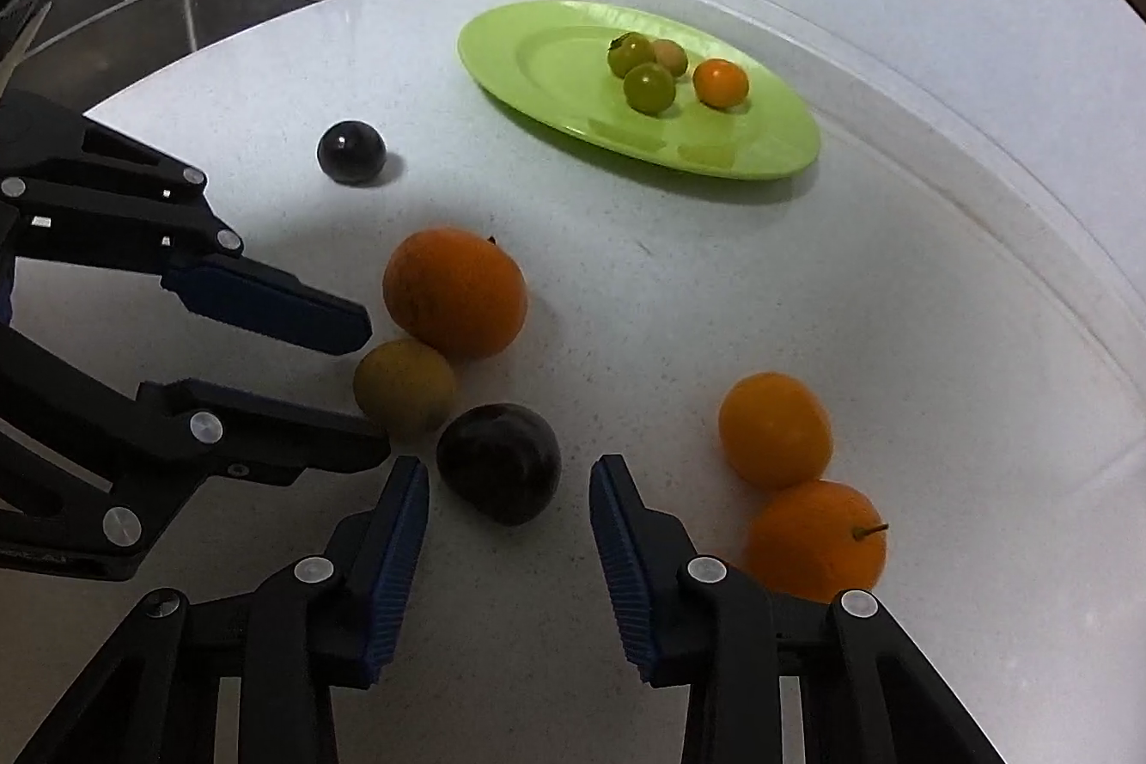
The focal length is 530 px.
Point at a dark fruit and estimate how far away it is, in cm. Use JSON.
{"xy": [498, 455], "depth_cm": 11.3}
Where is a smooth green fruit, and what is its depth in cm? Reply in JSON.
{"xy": [651, 87], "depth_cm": 24.9}
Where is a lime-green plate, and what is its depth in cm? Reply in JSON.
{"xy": [536, 56], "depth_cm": 29.1}
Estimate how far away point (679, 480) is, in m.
0.144
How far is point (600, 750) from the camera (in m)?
0.096
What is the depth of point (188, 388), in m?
0.089
